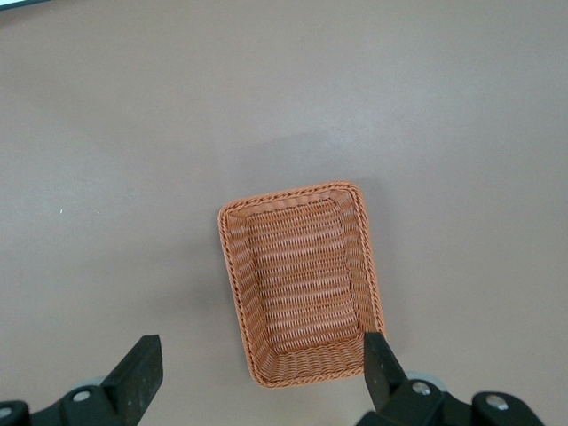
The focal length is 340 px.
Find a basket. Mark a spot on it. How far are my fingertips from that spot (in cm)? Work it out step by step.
Where the fingertips would meet: pixel (263, 339), depth ≈ 16.4 cm
Basket: pixel (296, 244), depth ≈ 62.5 cm
Forward = object depth - fingertip depth = 62.5 - 16.4 = 46.1 cm
Right of the fingertips ≈ 3.0 cm
Down from the fingertips ≈ -0.5 cm
Distance = √(forward² + right² + down²) = √(46.1² + 3.0² + (-0.5)²) = 46.2 cm
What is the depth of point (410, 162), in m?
0.604
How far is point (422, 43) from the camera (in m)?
0.576
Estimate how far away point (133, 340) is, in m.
0.663
